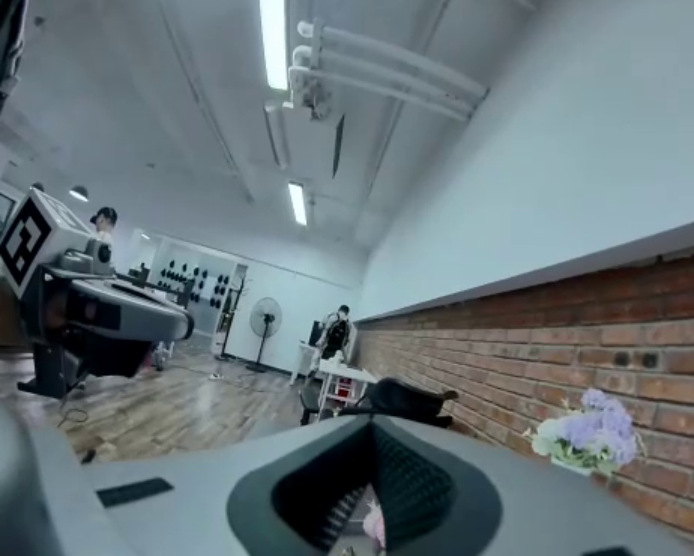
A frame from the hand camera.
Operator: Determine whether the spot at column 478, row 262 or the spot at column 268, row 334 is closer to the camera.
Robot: spot at column 478, row 262
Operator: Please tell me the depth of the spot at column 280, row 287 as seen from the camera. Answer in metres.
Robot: 4.54
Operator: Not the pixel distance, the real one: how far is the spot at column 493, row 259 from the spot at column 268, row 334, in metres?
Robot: 4.27
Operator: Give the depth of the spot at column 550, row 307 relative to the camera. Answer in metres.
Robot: 0.55
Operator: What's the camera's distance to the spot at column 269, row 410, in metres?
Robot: 2.38
